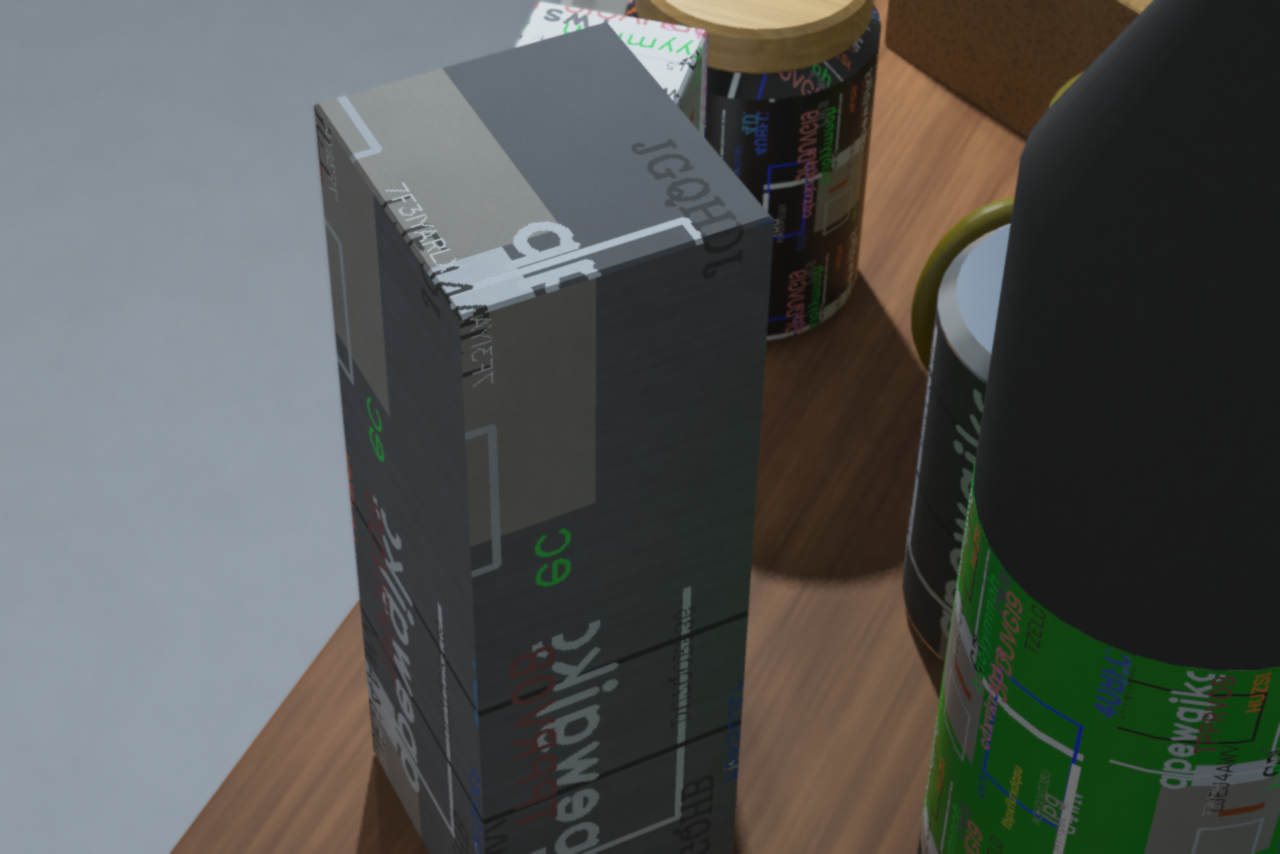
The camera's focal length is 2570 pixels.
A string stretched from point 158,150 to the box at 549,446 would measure 1.56 m.
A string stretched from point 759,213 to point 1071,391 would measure 0.07 m.
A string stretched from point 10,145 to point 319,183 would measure 0.25 m.
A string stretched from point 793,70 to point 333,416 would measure 1.12 m.
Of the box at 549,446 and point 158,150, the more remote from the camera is point 158,150.
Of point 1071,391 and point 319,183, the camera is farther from point 319,183.
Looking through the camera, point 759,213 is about 0.49 m away.
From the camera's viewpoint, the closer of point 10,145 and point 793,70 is point 793,70.
